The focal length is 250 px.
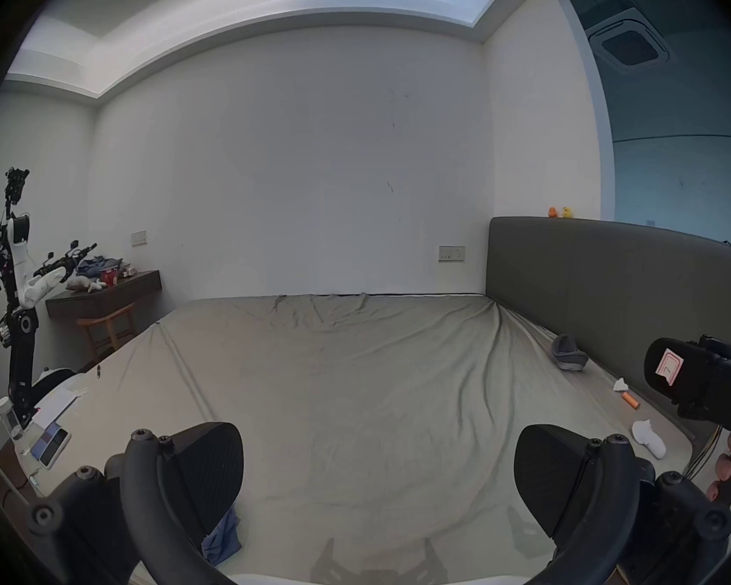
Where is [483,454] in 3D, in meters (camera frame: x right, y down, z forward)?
(0.236, 0.328, 0.404)

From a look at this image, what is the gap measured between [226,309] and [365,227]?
3.000 ft

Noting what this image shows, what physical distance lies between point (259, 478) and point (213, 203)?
1514mm

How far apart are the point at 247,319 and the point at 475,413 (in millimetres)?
1052

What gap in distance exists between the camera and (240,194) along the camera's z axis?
4.371 feet

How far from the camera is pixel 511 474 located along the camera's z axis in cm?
34.1

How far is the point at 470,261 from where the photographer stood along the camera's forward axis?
58.95 inches

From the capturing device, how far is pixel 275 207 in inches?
53.97

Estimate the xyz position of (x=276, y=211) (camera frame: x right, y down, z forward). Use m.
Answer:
(-0.521, -0.472, 1.378)

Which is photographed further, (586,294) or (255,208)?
(255,208)

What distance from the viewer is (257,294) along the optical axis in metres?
1.495

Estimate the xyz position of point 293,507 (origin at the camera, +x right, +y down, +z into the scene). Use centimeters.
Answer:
(-12.9, 35.9, 31.2)

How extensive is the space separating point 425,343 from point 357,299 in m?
0.609

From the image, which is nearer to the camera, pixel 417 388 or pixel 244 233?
pixel 417 388

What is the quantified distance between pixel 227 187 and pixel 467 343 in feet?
5.073

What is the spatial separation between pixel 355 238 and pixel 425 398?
1.051 m

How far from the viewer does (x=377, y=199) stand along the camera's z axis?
4.570 ft

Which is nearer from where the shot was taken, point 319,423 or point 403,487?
point 403,487

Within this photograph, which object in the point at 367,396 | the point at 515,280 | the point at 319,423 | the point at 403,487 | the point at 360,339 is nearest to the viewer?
the point at 403,487

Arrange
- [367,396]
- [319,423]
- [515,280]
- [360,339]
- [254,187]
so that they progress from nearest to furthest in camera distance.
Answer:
[319,423] → [367,396] → [360,339] → [515,280] → [254,187]

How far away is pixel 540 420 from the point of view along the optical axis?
45.7 cm

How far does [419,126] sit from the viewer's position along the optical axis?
50.24 inches

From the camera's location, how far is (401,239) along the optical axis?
145.5cm
